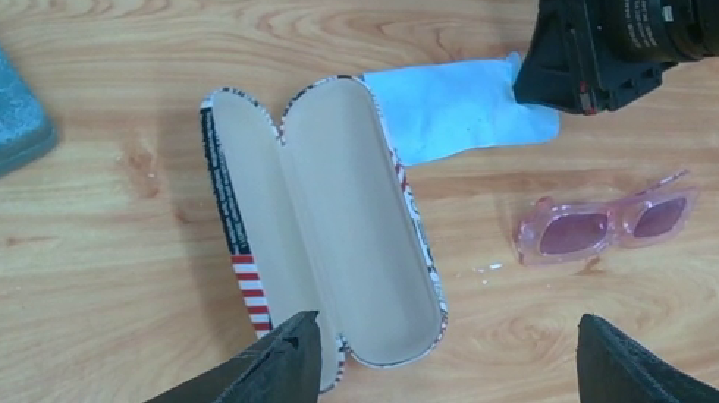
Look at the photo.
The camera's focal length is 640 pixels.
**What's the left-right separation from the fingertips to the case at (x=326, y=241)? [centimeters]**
left 6.9

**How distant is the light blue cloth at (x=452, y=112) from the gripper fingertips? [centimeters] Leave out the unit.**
27.6

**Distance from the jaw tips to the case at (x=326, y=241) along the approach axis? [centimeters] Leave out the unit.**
14.3

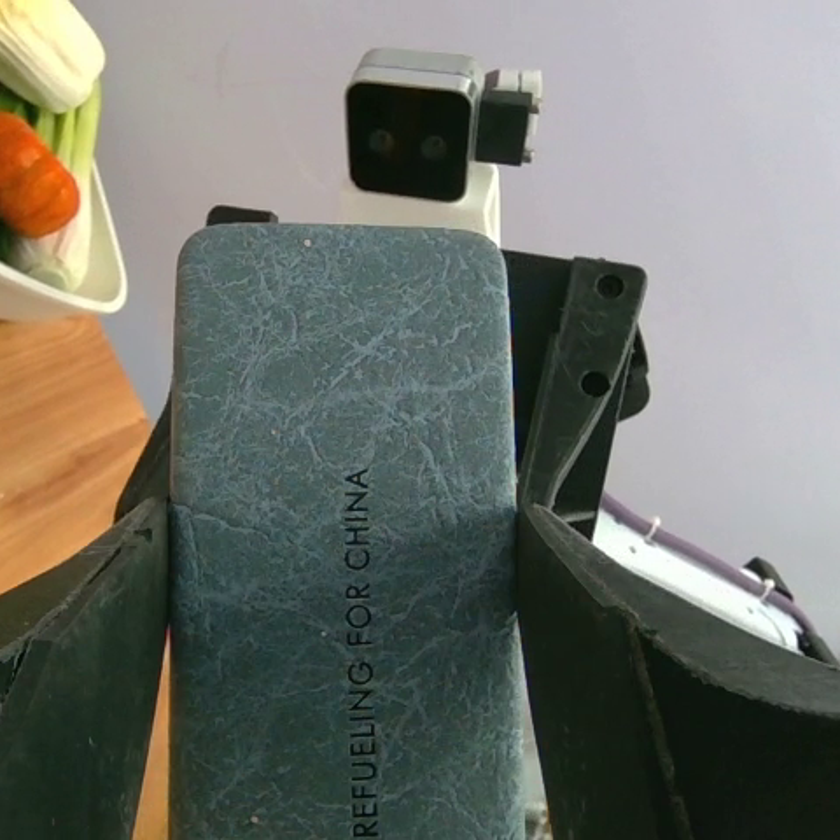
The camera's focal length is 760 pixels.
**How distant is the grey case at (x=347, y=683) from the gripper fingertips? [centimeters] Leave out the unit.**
3.3

